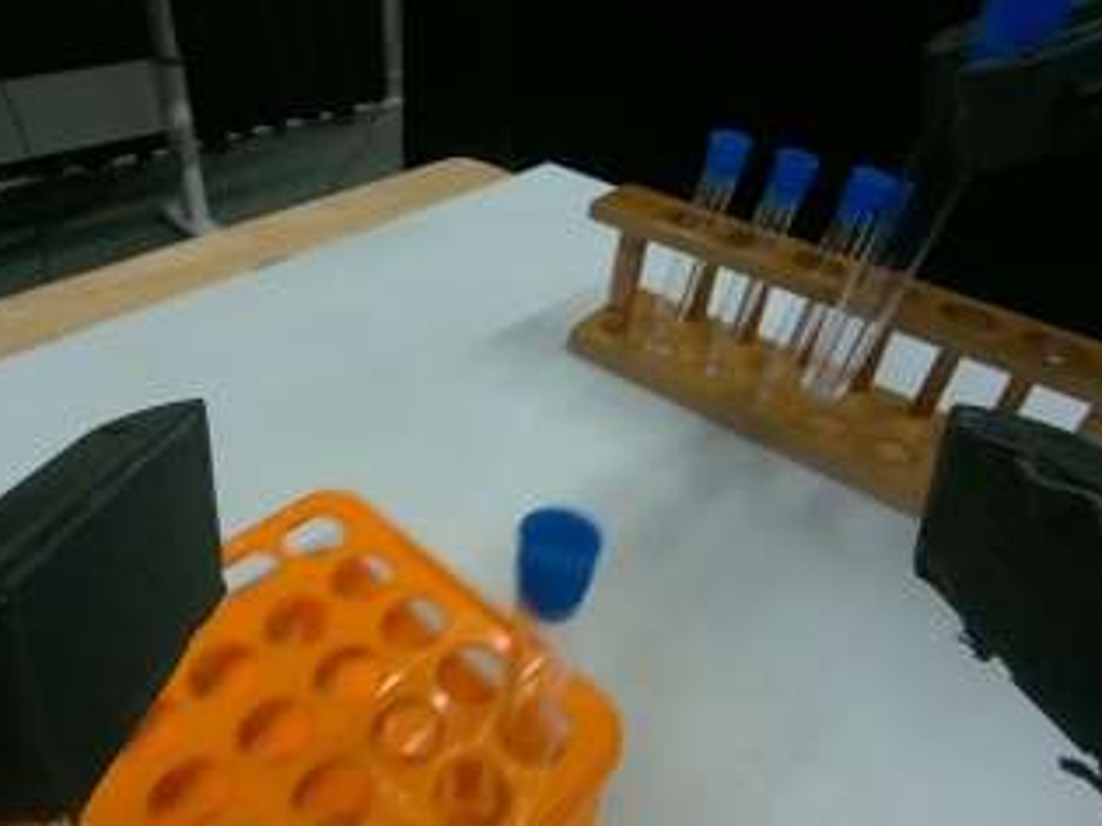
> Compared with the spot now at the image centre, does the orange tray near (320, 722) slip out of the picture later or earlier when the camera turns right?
Earlier
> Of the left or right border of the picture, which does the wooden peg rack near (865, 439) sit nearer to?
Right
